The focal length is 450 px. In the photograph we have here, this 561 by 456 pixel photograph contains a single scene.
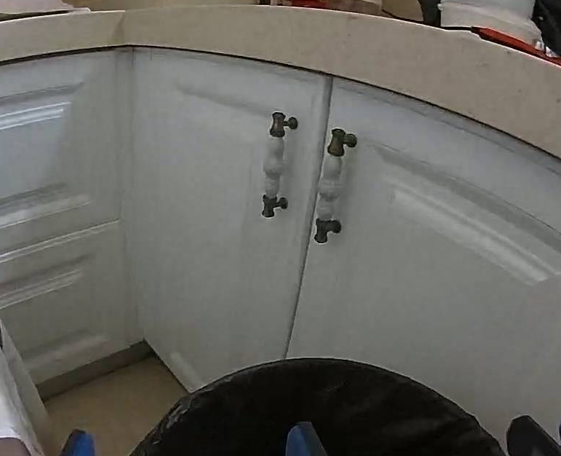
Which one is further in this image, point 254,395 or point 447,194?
point 447,194

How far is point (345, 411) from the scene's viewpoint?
32.2 centimetres

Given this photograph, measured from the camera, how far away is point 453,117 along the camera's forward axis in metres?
0.34

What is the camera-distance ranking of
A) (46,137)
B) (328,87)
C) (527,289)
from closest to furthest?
(527,289), (328,87), (46,137)

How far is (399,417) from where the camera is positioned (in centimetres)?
31.5

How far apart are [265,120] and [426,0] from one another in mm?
536

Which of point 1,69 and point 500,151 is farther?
point 1,69

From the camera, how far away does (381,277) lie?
43.3 cm

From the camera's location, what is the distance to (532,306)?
32.0 cm

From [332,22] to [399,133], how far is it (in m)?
0.11

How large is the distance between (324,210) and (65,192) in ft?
1.52

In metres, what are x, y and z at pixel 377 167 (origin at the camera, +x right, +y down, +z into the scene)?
(0.091, -0.058, 0.411)

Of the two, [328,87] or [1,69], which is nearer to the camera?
[328,87]

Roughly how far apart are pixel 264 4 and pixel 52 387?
902mm

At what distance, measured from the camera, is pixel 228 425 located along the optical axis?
0.936 ft

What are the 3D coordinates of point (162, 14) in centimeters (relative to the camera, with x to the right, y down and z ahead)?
(-14.1, -29.7, 54.5)

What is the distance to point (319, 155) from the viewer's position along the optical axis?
1.487ft

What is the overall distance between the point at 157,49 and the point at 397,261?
455 mm

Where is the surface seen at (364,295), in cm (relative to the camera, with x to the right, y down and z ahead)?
(8.7, 6.6, 45.3)

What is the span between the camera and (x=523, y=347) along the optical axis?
12.96 inches

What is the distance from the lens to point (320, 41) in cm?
38.6

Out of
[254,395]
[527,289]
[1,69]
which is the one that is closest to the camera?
[254,395]

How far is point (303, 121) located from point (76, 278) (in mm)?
533
